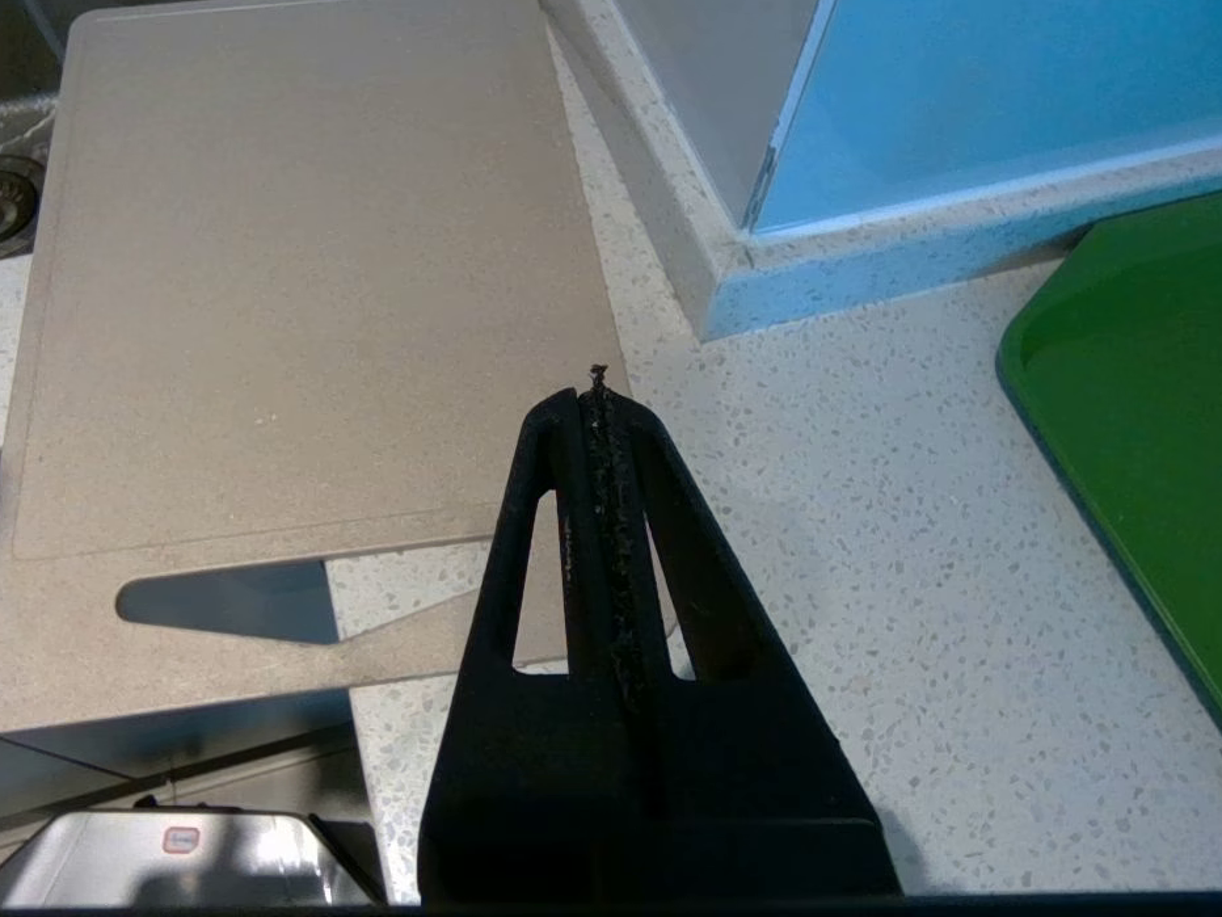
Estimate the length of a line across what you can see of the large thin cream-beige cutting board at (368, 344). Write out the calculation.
Physical span ≈ 24.9 cm
Edges: (16, 373), (612, 324)
Span in the image = sqrt((612 - 16)^2 + (373 - 324)^2) = 598 px
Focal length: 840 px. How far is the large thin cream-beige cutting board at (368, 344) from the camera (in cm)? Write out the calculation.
Distance = focal length * physical span / span in the image = 840 * 24.9 / 598 = 35.0 cm
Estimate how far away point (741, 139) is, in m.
0.291
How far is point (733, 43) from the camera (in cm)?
27.7
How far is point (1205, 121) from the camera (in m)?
0.325
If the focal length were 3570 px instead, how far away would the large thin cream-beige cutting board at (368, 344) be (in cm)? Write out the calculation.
Distance = focal length * physical span / span in the image = 3570 * 24.9 / 598 = 148.7 cm
